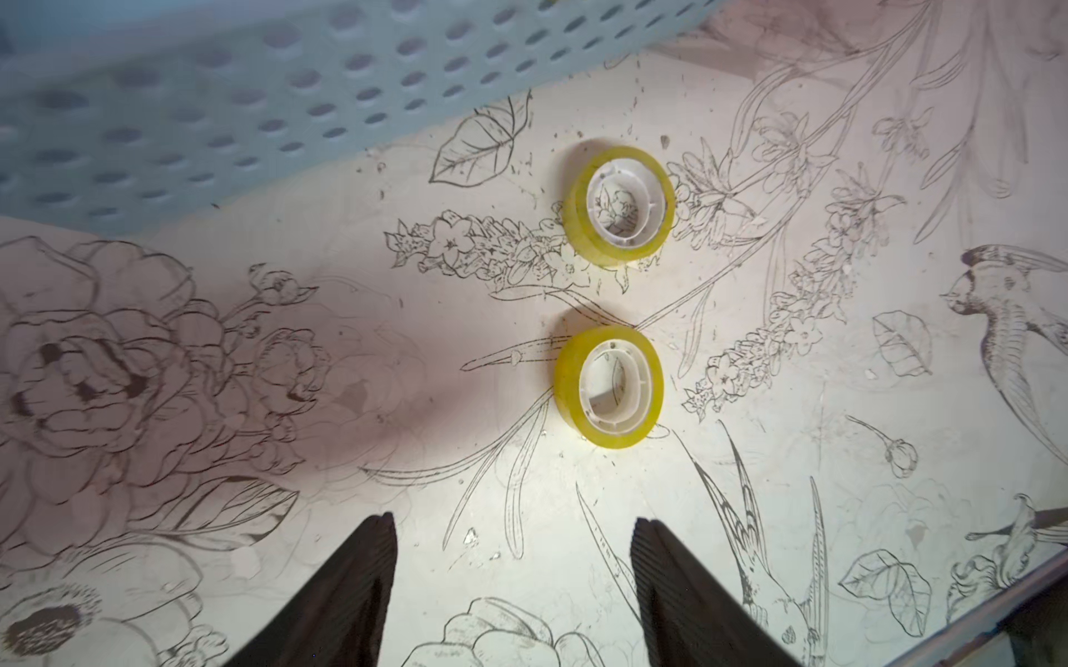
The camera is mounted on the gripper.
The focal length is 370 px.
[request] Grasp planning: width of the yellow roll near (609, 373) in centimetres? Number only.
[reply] 4.6
